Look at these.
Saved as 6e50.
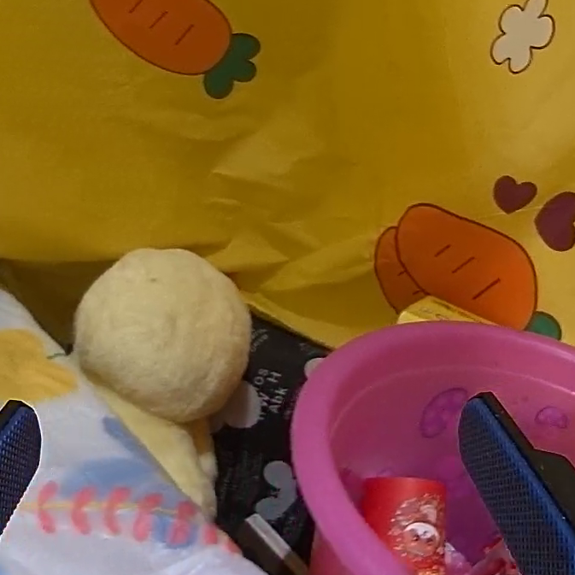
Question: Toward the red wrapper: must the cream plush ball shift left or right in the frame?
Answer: Right

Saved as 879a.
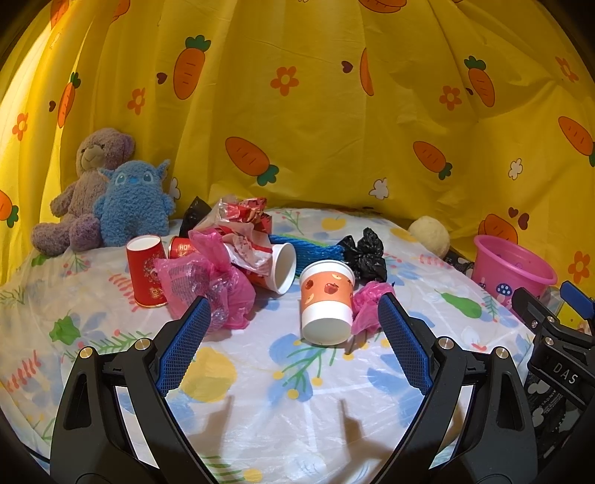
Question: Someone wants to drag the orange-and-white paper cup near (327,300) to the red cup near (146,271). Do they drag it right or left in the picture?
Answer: Left

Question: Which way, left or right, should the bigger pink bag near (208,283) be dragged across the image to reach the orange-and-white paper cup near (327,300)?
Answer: Right

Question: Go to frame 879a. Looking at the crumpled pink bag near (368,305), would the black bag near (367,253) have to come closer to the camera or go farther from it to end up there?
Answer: Closer

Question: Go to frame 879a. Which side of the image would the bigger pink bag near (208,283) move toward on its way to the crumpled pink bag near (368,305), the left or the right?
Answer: Right

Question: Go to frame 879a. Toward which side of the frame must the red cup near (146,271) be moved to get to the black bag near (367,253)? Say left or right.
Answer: Right

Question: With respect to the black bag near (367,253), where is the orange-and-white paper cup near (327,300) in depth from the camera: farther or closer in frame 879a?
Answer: Closer

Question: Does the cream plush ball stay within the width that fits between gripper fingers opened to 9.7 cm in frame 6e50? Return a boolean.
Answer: False

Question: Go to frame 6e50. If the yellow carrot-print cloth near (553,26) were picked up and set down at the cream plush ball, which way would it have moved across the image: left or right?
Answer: Left

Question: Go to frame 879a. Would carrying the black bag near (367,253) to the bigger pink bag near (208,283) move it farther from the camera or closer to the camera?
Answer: Closer

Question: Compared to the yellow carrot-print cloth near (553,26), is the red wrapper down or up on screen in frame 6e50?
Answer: Down

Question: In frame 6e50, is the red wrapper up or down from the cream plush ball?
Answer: Down

